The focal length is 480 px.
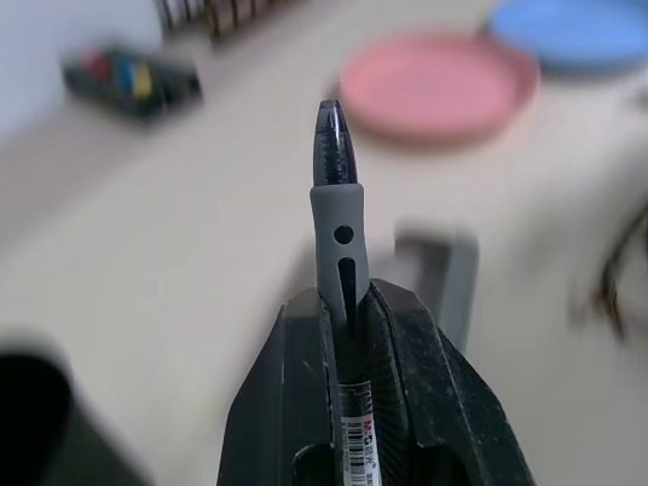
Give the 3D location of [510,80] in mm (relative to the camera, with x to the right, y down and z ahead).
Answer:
(177, -154, 465)

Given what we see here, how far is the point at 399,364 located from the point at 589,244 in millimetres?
311

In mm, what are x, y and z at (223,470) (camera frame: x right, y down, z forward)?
(-12, 28, 57)

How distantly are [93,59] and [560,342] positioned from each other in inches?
22.79

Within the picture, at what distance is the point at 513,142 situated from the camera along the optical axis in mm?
415

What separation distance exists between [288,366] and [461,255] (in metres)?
0.280

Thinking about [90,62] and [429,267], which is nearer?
[429,267]

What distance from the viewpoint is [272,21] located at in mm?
660

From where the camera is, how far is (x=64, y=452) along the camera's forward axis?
0.161m

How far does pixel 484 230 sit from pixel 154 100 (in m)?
0.382

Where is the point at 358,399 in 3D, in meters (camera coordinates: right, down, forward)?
(0.007, 0.030, 0.091)

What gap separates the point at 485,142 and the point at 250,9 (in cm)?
42.6

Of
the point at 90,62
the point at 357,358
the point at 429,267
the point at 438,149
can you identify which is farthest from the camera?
the point at 90,62

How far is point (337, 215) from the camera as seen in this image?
9.2 centimetres

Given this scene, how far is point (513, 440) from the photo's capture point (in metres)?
0.060

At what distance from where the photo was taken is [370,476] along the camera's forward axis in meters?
0.092

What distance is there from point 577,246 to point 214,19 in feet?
1.782

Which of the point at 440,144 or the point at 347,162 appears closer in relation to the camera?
the point at 347,162

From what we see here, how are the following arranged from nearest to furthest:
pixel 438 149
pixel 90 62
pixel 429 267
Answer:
pixel 429 267
pixel 438 149
pixel 90 62

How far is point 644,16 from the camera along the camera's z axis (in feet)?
1.724

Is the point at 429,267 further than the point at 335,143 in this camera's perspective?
Yes

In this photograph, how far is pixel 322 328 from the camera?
0.076 metres

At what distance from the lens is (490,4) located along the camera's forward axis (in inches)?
23.78
